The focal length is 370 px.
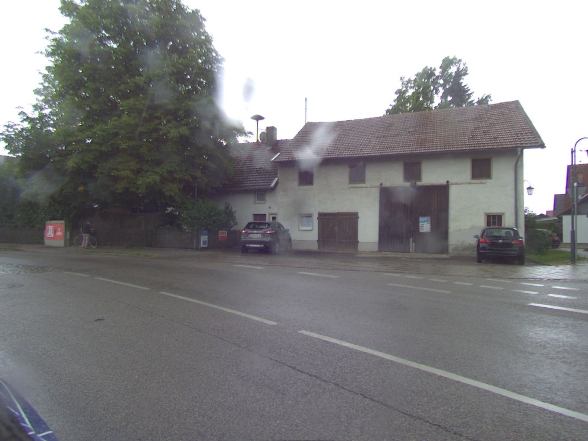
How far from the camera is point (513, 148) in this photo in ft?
55.8

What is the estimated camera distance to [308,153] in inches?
868

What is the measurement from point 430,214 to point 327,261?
24.8 feet

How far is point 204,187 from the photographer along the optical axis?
20354 millimetres

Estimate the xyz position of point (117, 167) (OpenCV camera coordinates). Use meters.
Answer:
(-8.51, -2.51, 17.96)

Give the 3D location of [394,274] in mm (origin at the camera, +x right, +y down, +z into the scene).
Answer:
(2914, 1524, 10487)

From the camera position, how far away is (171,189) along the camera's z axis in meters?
17.6

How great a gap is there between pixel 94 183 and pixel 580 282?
73.7 feet

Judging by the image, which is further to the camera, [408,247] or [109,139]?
[408,247]

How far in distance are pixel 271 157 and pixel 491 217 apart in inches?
581

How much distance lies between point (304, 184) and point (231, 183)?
4980 mm

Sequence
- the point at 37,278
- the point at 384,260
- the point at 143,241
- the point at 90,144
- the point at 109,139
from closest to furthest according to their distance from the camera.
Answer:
the point at 37,278, the point at 384,260, the point at 109,139, the point at 90,144, the point at 143,241

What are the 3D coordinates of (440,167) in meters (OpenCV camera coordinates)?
(7.74, -2.71, 19.11)

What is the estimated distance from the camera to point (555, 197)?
72.0 m

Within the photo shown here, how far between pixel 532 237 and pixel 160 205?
783 inches

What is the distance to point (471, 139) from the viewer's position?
18724 mm

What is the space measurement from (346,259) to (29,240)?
21924 mm

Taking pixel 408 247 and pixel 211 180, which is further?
pixel 211 180

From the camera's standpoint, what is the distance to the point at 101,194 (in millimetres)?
18618

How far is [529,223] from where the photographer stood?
63.2 feet

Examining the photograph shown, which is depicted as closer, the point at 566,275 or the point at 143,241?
the point at 566,275

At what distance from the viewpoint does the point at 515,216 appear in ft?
58.1

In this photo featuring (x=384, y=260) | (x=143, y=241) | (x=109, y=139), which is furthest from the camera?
(x=143, y=241)
